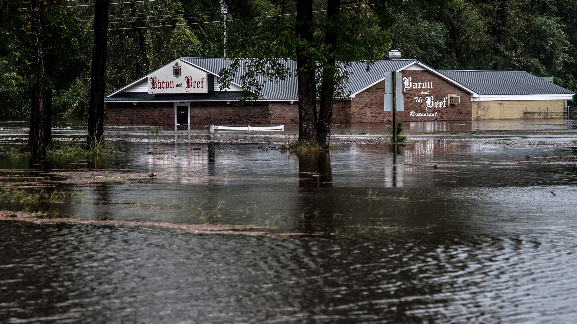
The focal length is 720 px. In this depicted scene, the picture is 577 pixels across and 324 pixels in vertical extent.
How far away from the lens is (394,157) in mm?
19859

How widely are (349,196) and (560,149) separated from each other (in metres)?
13.4

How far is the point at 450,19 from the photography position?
246 ft

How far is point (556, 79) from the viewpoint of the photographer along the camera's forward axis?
76.6 metres

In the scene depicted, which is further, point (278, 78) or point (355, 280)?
point (278, 78)

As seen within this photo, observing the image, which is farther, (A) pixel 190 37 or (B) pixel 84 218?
(A) pixel 190 37

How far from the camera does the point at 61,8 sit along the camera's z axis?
21078mm

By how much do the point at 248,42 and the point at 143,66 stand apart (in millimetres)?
45312

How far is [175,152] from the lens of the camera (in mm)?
22672

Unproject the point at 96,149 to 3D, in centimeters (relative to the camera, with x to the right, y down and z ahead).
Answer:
(-570, -38, 2155)

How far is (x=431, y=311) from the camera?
5262mm

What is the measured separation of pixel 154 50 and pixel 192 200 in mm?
52868

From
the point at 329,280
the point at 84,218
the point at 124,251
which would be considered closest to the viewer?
the point at 329,280

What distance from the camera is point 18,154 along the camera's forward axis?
21766 millimetres

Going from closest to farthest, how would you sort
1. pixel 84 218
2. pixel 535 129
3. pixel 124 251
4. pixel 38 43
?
pixel 124 251 → pixel 84 218 → pixel 38 43 → pixel 535 129

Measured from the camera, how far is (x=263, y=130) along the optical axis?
142 ft

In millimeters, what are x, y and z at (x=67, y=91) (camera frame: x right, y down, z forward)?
(-24171, -7772, 79438)

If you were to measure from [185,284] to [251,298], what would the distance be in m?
0.71

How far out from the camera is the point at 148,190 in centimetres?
1237

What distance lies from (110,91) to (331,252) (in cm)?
6103

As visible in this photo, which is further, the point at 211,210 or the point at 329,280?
the point at 211,210

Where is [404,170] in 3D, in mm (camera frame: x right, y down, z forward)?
(2569, 183, 16000)

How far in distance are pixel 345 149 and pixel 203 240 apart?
16439mm
